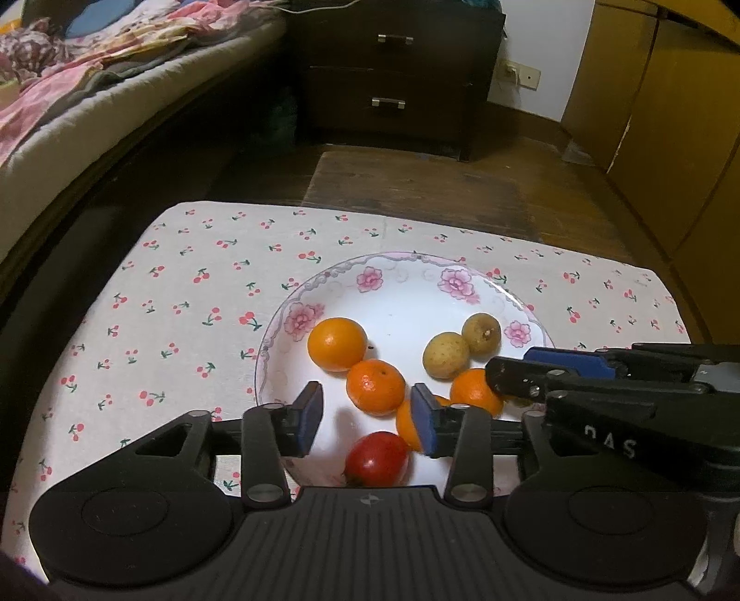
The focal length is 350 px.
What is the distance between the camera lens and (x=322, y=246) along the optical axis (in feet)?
0.965

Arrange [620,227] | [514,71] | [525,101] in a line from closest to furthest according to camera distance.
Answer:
[620,227] → [514,71] → [525,101]

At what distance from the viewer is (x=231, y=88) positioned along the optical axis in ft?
1.626

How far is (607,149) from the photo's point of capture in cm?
84.2

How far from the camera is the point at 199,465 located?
68 mm

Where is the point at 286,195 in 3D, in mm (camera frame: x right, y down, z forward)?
(-193, -270, 765)

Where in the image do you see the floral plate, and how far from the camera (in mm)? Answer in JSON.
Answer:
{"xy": [407, 268], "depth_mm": 248}

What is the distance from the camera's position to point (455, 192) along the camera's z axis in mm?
397

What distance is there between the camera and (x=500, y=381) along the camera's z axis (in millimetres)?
160

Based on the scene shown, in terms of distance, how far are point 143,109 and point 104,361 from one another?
0.951 ft

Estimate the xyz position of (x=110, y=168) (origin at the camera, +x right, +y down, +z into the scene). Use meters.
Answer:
(-0.277, -0.152, 0.269)

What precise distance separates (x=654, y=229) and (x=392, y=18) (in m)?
0.878

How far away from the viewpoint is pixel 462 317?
0.799 feet

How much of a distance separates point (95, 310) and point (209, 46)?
45.2 cm

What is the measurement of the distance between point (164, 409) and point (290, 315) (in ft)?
0.347

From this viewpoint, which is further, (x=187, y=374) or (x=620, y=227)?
(x=620, y=227)

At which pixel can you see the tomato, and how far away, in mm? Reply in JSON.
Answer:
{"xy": [377, 458], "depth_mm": 137}

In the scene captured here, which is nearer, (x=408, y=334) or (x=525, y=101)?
(x=408, y=334)

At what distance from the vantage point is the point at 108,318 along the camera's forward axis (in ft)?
0.736
